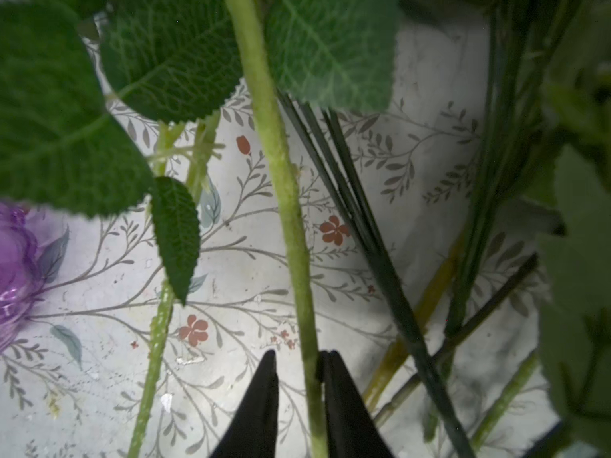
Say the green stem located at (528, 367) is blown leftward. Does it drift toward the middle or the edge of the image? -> the middle
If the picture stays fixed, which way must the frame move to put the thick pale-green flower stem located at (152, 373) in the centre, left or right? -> left
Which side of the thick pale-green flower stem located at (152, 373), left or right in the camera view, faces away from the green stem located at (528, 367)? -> left
